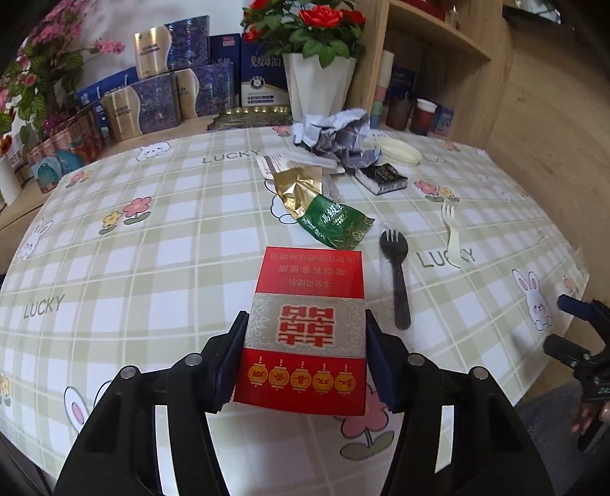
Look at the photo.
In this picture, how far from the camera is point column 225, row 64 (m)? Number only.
0.463
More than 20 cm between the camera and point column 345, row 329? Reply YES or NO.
NO
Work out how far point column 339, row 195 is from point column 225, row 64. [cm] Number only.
55.3
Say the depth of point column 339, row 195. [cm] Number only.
27.7
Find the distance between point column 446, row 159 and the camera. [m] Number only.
0.429
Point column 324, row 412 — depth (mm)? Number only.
75
